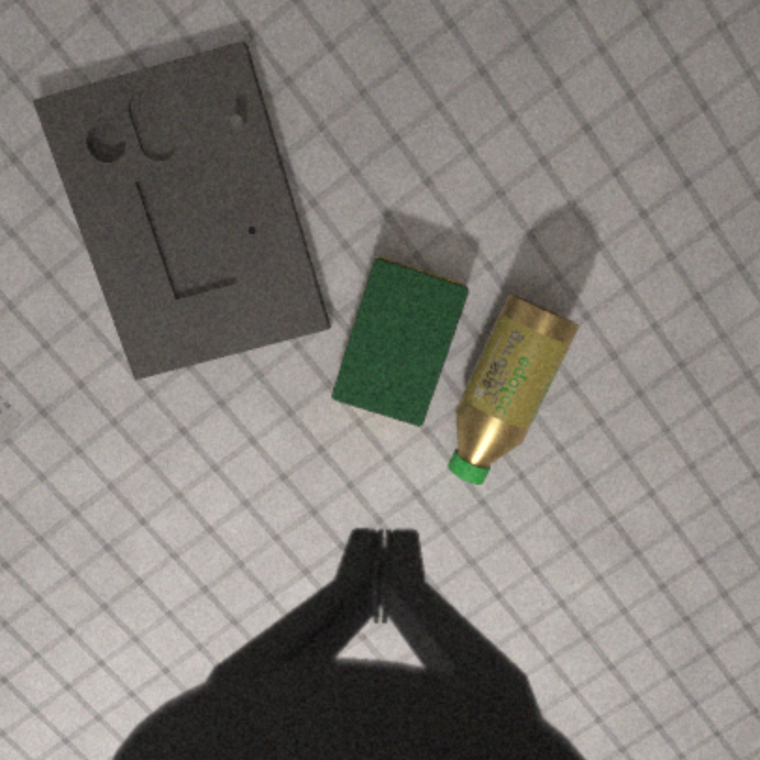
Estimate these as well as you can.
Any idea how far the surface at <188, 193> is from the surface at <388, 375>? about 196 millimeters
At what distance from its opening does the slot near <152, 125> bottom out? about 4 millimeters
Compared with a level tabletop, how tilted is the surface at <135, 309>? about 0°
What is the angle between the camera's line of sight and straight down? about 15°
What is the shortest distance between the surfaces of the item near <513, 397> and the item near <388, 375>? about 19 millimeters
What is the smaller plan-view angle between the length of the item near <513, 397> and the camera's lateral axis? about 67°
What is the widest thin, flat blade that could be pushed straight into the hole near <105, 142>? about 27 millimeters
